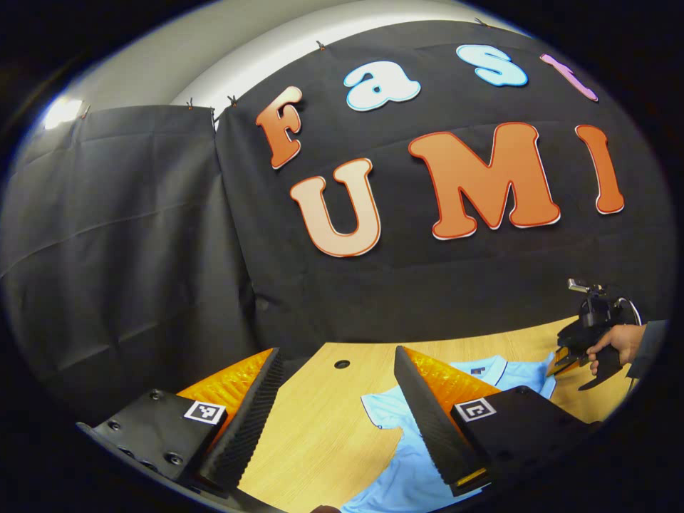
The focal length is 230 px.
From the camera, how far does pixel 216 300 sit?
77.0 cm

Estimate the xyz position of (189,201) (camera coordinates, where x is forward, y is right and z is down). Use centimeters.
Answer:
(73.3, -60.3, -25.4)

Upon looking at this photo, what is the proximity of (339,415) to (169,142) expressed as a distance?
1.26 m

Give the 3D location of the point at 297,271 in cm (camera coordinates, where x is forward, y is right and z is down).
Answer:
(82.5, -16.4, 6.1)

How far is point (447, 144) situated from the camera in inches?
18.63

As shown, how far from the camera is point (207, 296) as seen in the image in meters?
0.75

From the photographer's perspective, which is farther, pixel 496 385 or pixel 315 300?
pixel 315 300

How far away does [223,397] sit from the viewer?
77 millimetres

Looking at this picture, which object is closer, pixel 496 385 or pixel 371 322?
pixel 496 385

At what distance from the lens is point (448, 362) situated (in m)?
0.55

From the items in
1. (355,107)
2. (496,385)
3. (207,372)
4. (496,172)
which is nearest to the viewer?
(496,385)

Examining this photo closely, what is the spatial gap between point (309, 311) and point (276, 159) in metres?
0.68

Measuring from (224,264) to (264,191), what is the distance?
0.36 meters

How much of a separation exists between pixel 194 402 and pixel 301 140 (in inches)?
32.97

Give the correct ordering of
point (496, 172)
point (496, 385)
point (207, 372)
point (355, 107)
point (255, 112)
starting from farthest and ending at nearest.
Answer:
point (255, 112), point (207, 372), point (355, 107), point (496, 172), point (496, 385)

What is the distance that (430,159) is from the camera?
0.51 metres

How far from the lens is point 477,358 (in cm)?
50.8

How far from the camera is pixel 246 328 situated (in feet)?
2.71

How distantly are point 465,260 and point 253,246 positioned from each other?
0.74m

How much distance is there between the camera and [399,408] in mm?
419

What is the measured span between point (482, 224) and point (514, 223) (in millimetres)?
93

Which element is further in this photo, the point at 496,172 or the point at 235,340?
the point at 235,340

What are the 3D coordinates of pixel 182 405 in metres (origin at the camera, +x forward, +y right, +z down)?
(0.057, -0.067, 0.071)
